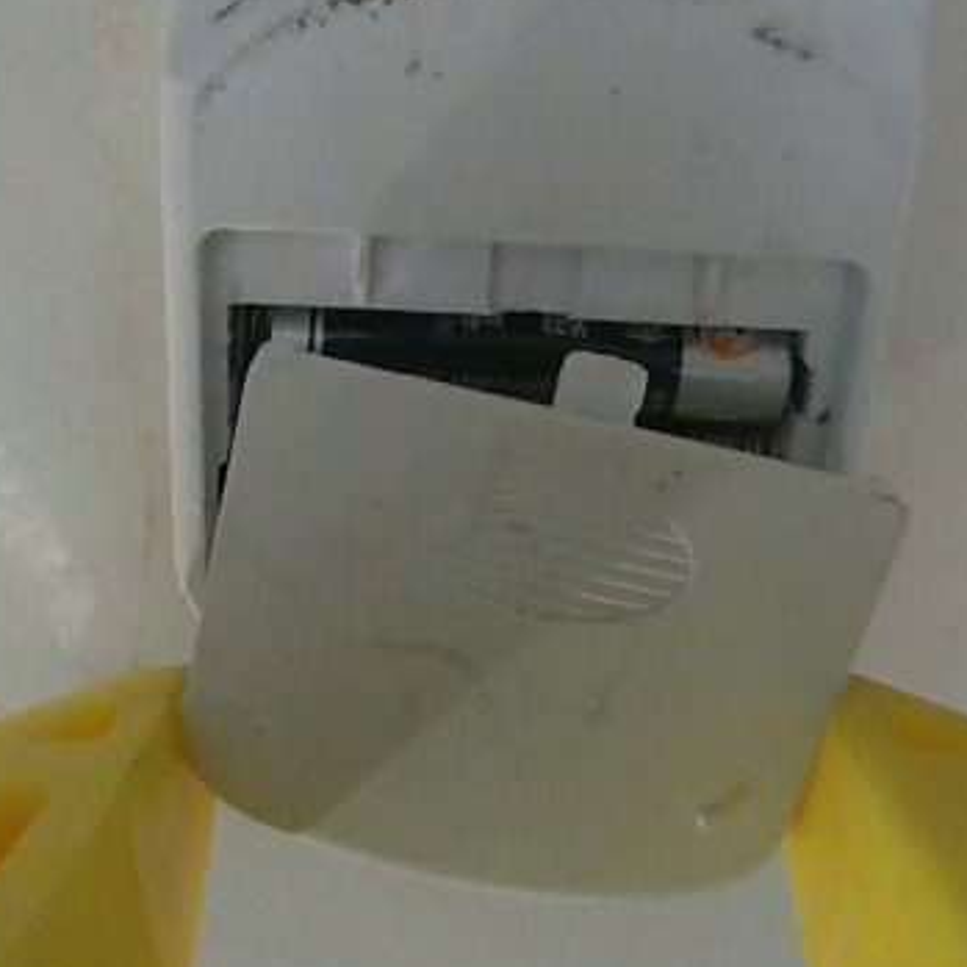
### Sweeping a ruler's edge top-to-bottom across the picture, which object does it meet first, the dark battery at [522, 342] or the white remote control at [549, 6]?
The white remote control.

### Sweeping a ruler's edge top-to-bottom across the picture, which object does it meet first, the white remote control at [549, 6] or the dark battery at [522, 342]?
The white remote control.

